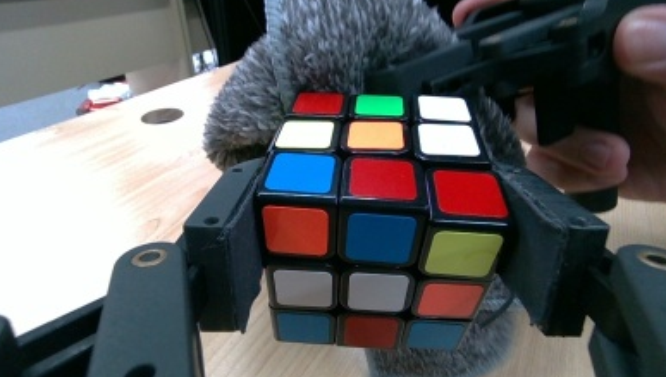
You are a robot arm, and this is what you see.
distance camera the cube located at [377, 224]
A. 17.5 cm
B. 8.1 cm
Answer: B. 8.1 cm
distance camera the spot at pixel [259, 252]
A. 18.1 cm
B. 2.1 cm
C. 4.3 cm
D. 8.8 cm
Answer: D. 8.8 cm
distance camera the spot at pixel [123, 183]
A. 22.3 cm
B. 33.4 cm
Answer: B. 33.4 cm
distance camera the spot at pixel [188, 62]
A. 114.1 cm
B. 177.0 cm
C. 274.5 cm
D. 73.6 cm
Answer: B. 177.0 cm
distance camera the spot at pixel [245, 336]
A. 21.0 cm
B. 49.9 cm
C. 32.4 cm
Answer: A. 21.0 cm
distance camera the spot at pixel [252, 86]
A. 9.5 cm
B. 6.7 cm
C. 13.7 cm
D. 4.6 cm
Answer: C. 13.7 cm
